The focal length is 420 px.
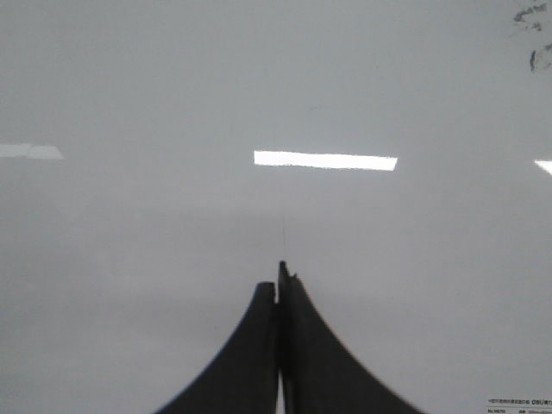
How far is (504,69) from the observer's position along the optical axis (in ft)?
1.01

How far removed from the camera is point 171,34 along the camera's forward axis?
12.35 inches

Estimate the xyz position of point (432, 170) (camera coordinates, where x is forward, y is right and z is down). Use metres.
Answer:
(0.304, 0.114, -0.019)

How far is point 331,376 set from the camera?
7.0 cm

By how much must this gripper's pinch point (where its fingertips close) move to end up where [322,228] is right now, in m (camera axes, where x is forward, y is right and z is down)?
(0.191, 0.032, -0.009)

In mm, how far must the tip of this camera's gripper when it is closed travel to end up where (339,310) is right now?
197

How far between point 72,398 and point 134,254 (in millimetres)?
116

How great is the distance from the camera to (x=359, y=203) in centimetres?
30.6

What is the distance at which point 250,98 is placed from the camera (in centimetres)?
31.2

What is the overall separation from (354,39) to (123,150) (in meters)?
0.19

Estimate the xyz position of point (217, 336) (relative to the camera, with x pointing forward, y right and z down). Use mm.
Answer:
(308, -40, 101)

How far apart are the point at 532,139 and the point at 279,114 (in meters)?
0.18

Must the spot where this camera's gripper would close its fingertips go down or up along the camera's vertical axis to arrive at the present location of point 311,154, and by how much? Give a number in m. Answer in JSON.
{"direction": "up", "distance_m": 0.063}

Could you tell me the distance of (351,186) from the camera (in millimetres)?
307

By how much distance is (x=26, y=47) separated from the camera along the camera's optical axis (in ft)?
1.05

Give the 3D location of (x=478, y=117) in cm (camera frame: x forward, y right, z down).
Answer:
(30.5, 14.6, -5.7)

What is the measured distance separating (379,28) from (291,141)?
0.10 metres

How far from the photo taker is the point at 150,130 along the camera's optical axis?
0.32m

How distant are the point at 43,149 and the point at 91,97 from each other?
0.05 m

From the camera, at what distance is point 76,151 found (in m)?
0.32

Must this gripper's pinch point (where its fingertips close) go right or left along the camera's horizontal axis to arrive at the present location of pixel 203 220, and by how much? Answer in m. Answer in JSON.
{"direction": "left", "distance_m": 0.055}

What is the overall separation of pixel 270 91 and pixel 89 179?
149 mm
